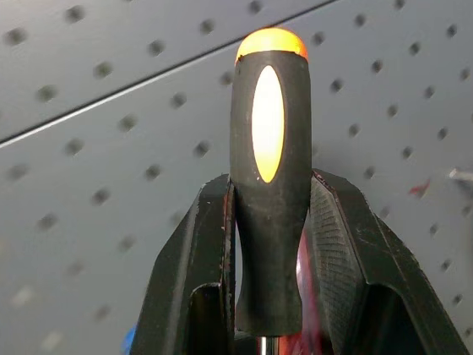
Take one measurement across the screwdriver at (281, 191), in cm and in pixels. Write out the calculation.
Physical span ≈ 2.0 cm
Opposite edges: (235, 191), (309, 191)
Apparent span = 309 − 235 = 74 px
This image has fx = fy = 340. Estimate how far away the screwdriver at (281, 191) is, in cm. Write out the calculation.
Depth = focal length × physical span / apparent span = 340 × 2.0 / 74 = 9.2 cm
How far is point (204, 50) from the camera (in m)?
0.155
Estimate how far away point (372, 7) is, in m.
0.172
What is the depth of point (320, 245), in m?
0.083
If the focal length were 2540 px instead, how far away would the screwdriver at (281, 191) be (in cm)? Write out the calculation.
Depth = focal length × physical span / apparent span = 2540 × 2.0 / 74 = 68.6 cm
